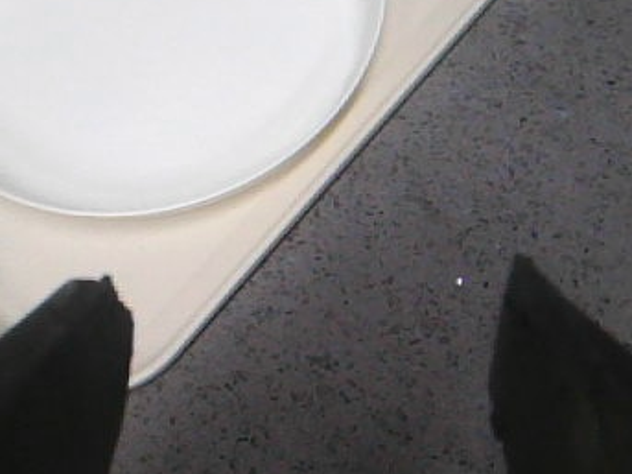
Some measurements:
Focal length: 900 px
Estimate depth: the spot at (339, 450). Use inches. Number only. 11.2
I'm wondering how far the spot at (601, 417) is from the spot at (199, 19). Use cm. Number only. 28.6
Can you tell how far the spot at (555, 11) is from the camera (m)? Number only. 0.340
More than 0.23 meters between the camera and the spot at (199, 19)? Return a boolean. True
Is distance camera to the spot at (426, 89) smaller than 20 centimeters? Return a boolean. False
